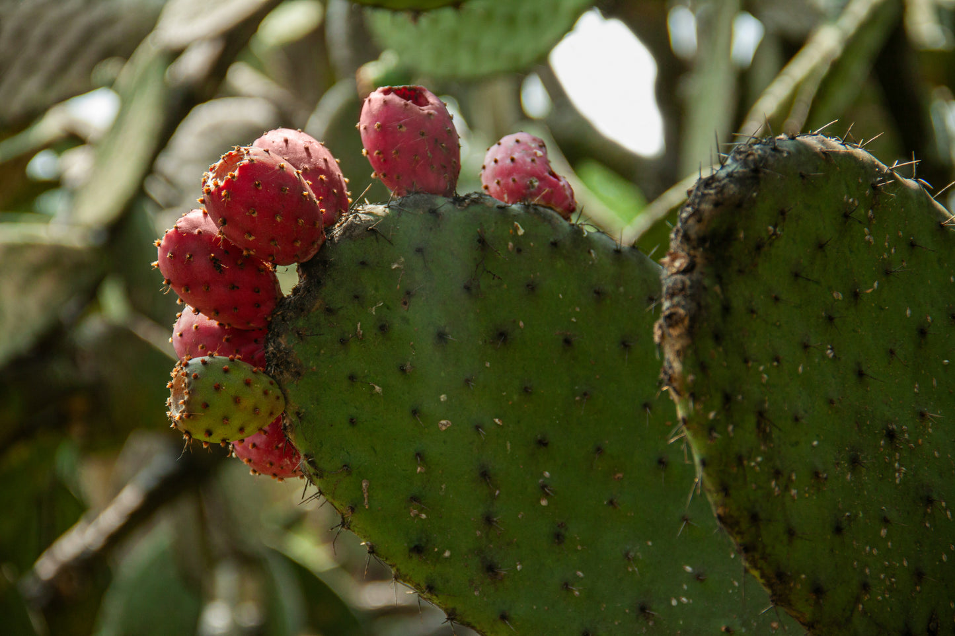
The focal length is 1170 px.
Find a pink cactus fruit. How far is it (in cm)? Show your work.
Position in the image: (216, 274)
Opposite edges: (166, 232), (270, 318)
Size in the image = √((270 - 166)² + (318 - 232)²) = 135 px
Actual size ≈ 6.5 cm
Depth = focal length × actual size / size in the image = 1170 × 6.5 / 135 = 56.3 cm
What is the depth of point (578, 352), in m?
0.614
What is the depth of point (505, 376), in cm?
59.8
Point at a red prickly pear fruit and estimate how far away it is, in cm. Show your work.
Position in the image: (264, 205)
Opposite edges: (216, 163), (314, 252)
Size in the image = √((314 - 216)² + (252 - 163)²) = 132 px
Actual size ≈ 6.2 cm
Depth = focal length × actual size / size in the image = 1170 × 6.2 / 132 = 55.0 cm
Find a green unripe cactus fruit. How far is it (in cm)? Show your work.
Position in the image: (221, 399)
Opposite edges: (169, 396), (283, 403)
Size in the image = √((283 - 169)² + (403 - 396)²) = 114 px
Actual size ≈ 5.3 cm
Depth = focal length × actual size / size in the image = 1170 × 5.3 / 114 = 54.4 cm
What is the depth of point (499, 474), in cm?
58.8
